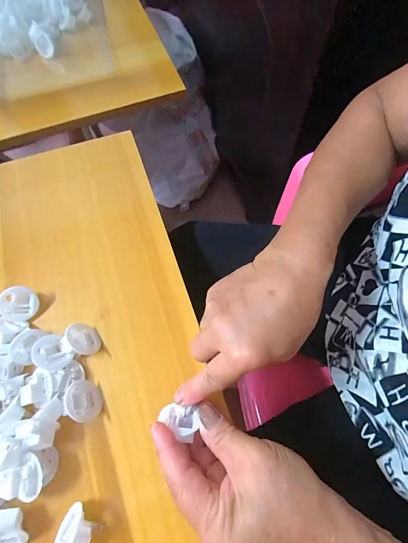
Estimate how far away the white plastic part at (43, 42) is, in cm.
46.9
